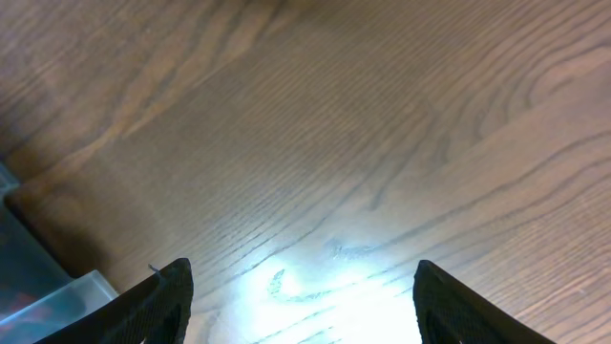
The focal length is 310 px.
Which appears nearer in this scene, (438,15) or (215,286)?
(438,15)

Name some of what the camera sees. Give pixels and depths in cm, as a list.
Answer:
- container (38,287): 25.4 cm

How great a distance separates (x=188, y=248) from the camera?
0.29m

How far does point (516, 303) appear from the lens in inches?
11.73

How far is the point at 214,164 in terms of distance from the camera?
0.28 meters

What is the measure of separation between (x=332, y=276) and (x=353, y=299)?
31 millimetres

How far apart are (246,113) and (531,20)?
255 mm

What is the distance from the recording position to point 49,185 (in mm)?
282

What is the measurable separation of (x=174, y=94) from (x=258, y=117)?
7.6cm

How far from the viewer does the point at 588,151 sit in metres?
0.28

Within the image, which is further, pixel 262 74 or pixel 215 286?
pixel 215 286

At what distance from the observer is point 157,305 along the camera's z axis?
0.254ft

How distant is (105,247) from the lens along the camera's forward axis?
0.29 meters

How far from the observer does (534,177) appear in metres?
0.28

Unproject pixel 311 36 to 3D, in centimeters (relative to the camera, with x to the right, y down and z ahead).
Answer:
(0.8, -11.4, 26.3)

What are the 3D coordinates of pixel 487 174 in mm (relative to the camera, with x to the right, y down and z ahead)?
(168, 3, 279)
